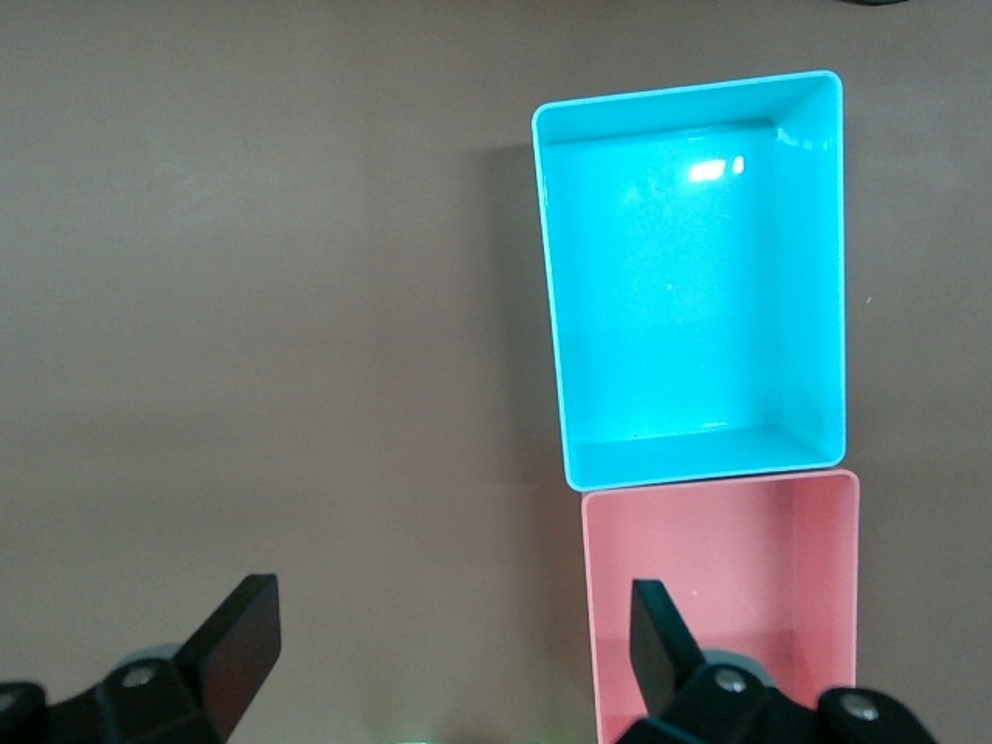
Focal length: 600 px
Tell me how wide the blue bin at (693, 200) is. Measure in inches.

9.8 inches.

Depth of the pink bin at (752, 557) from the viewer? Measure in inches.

24.8 inches.

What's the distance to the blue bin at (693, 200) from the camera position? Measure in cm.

57.0 centimetres.

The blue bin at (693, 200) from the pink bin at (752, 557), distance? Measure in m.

0.373 metres.

